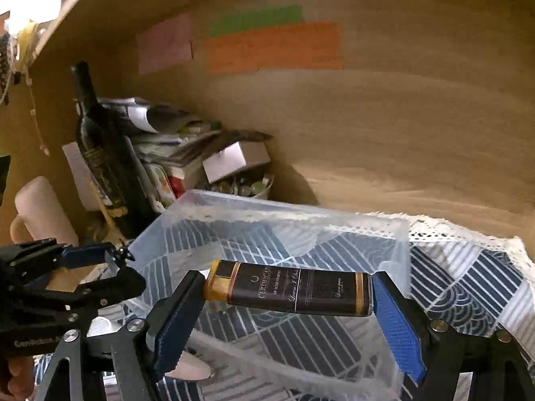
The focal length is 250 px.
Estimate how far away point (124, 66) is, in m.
0.366
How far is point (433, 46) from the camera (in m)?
0.197
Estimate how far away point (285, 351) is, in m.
0.196
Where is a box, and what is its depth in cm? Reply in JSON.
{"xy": [242, 155], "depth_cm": 31.1}
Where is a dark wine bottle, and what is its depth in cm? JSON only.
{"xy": [104, 150], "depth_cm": 26.1}
